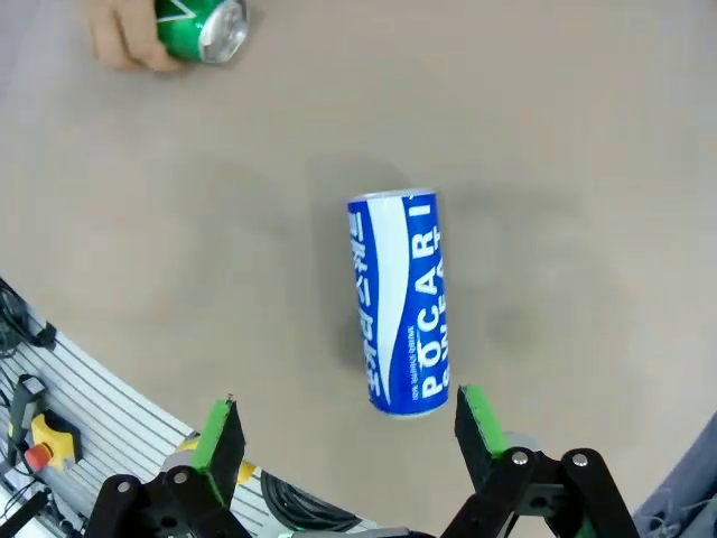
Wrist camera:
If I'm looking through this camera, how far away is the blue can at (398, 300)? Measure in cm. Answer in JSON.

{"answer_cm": 21.7}

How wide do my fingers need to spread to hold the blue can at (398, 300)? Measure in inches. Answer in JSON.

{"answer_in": 2.0}

